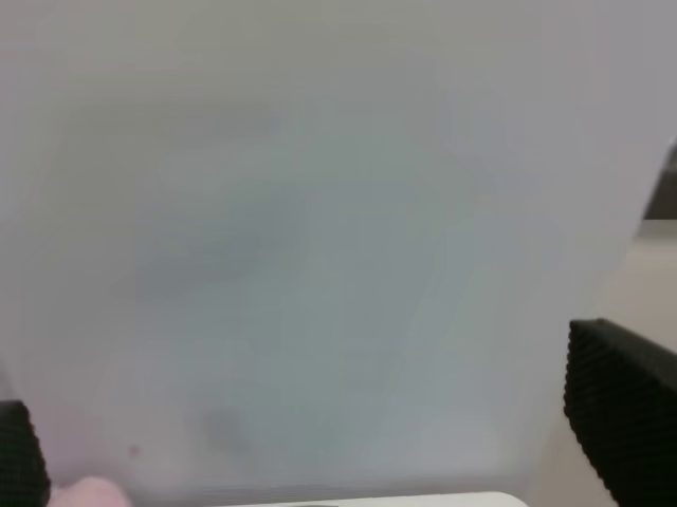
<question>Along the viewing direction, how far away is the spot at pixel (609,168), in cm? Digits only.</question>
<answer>38.4</answer>
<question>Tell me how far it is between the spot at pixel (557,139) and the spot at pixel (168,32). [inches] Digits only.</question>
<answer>8.6</answer>
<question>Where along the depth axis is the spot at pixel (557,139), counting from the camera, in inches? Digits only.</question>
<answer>14.4</answer>
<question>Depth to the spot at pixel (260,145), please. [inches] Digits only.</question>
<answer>13.5</answer>
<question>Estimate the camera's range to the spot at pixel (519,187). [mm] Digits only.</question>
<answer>380</answer>
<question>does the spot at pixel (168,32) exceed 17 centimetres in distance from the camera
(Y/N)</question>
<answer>Y</answer>
